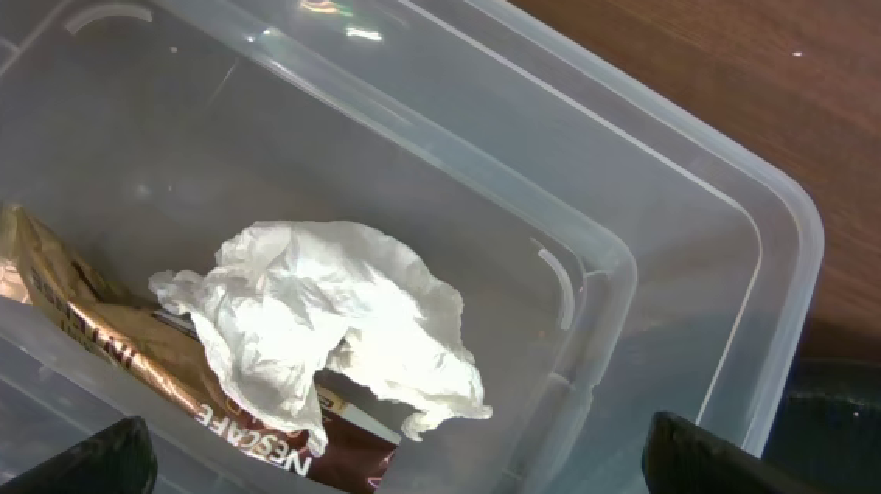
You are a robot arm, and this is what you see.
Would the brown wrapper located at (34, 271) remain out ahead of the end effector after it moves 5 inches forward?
no
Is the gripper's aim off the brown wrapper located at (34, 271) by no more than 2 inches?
no
